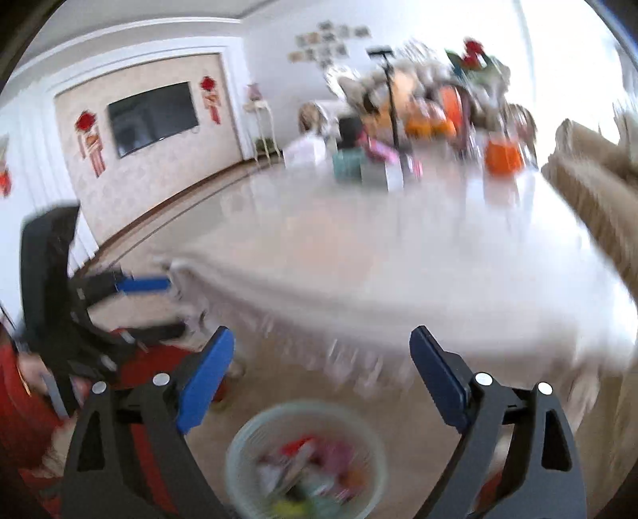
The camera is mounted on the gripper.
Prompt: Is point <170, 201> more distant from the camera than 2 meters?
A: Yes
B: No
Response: A

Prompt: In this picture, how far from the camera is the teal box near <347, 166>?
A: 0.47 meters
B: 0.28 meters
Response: A

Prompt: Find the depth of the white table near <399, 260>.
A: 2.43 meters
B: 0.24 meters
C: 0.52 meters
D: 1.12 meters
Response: B

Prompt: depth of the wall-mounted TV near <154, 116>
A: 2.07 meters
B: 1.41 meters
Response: A

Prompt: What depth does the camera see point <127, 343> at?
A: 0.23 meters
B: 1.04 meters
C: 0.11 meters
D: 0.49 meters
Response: C

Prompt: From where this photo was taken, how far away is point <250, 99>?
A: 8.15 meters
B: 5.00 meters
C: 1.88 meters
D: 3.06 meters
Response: D

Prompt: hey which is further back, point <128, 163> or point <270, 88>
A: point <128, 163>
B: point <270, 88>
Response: B

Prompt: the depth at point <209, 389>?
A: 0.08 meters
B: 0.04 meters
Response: A

